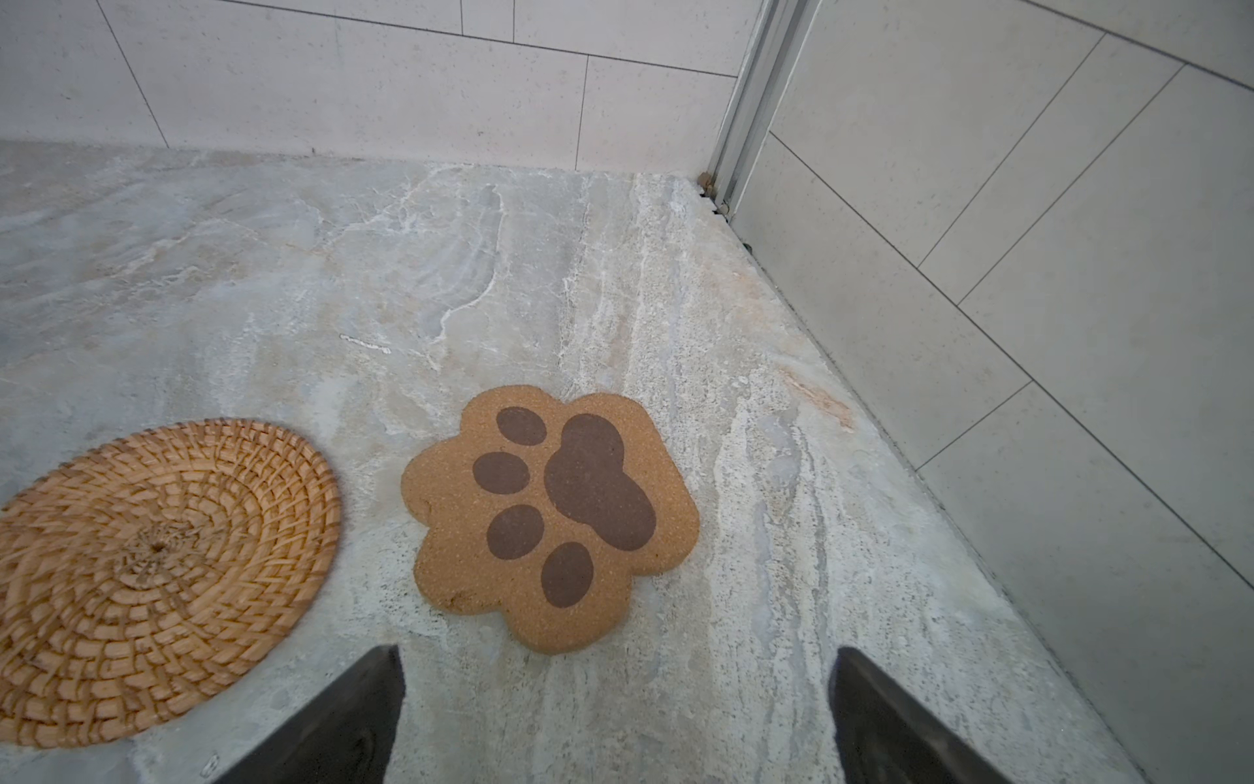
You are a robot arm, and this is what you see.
estimated depth of the whitish woven coaster at pixel (x=167, y=548) - 156 millimeters
the paw coaster at pixel (x=550, y=499) width, estimated - 125 millimeters
